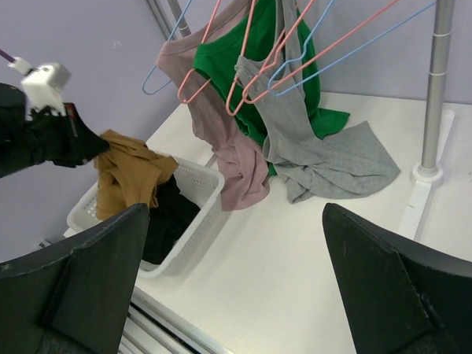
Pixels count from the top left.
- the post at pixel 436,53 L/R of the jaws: Right
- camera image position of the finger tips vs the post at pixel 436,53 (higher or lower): Lower
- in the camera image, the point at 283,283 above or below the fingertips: Below
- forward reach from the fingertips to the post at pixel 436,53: 312 millimeters
